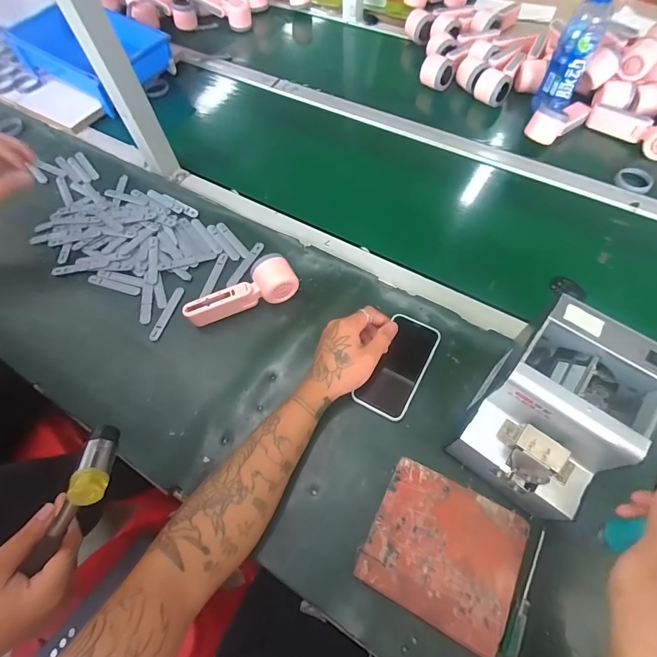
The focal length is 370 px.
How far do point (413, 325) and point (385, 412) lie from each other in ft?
0.426

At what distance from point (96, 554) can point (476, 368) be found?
762mm

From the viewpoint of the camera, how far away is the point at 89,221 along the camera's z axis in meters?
0.643

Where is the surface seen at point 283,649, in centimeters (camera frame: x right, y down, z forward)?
(-6.2, 44.2, 50.3)

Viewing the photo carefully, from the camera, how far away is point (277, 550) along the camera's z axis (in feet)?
1.353

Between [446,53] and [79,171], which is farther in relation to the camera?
[446,53]

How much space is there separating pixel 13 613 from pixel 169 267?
44.4 cm

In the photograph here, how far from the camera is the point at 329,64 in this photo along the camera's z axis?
1.061 m

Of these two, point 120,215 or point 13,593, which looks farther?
point 120,215

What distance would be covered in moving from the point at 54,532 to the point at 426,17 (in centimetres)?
114.8

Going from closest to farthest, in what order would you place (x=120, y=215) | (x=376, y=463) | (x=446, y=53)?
1. (x=376, y=463)
2. (x=120, y=215)
3. (x=446, y=53)

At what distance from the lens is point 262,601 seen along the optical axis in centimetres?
52.6

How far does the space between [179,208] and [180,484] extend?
1.534ft

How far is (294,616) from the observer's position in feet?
1.723

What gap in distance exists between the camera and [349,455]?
46.2 centimetres

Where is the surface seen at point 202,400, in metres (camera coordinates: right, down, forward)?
(-0.172, 0.099, 0.501)

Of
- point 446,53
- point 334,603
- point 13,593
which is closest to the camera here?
point 13,593

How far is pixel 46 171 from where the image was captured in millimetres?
702

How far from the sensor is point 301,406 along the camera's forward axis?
436 mm

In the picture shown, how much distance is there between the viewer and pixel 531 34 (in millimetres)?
823

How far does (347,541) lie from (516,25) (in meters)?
1.133

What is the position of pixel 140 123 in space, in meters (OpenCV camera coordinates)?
(-0.313, -0.341, 0.608)
